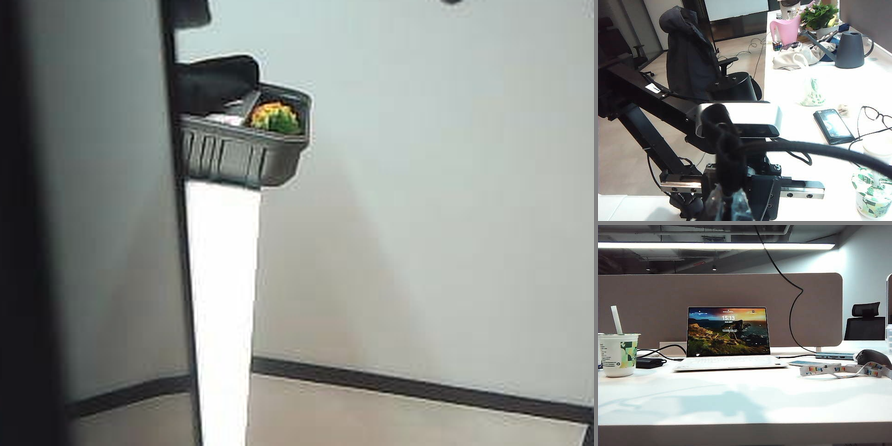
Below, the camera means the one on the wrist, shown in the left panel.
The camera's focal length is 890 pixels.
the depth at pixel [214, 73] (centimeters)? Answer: About 167.6 cm
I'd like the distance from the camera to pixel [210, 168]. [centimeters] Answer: About 145.4 cm
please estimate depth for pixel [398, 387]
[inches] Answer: About 94.8 in
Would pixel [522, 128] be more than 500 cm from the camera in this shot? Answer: No
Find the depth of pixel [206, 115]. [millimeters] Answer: About 1609 mm
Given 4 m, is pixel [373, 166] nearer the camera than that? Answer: Yes
